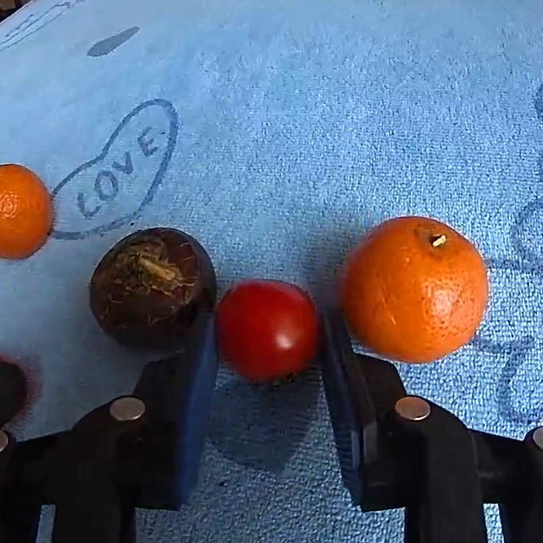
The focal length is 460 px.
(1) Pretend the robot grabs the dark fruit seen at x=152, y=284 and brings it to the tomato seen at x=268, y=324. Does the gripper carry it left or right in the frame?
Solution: right
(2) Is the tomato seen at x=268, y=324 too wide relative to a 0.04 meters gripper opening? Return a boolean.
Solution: False
